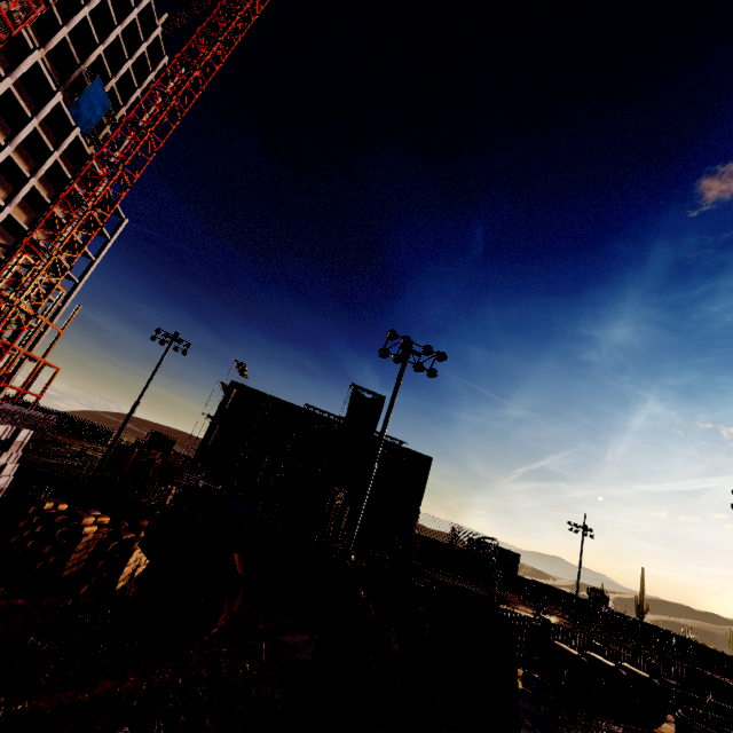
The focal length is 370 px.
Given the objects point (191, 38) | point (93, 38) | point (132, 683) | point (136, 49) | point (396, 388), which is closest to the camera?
point (132, 683)

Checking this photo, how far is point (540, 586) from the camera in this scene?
51.6m

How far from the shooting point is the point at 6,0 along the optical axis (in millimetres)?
28922

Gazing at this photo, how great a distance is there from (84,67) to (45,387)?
128 ft

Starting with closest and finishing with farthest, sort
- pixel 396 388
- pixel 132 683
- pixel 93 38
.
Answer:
pixel 132 683 < pixel 396 388 < pixel 93 38

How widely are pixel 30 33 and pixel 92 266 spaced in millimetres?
25302

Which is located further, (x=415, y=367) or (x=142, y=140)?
(x=142, y=140)

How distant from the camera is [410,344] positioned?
51.0ft

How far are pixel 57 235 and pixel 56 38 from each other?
24.4 m

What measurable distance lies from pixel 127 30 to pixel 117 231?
26.5 meters

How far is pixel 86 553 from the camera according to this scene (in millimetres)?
10391

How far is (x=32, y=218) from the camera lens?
4488cm

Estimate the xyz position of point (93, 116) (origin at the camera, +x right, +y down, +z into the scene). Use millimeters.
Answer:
(-33562, -30748, 45031)

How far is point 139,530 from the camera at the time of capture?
37.1ft

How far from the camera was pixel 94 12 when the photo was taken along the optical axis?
4481 cm

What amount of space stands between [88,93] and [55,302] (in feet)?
82.0

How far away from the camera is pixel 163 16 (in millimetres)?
57531

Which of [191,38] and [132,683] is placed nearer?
[132,683]

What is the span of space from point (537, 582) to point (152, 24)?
96.4 m

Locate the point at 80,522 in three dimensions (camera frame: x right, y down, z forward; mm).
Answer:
(-7687, 4206, 9859)

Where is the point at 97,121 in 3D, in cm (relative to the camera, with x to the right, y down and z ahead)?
(-3376, -3073, 4606)

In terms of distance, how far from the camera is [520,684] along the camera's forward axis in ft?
46.2

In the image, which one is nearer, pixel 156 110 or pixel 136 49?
pixel 156 110
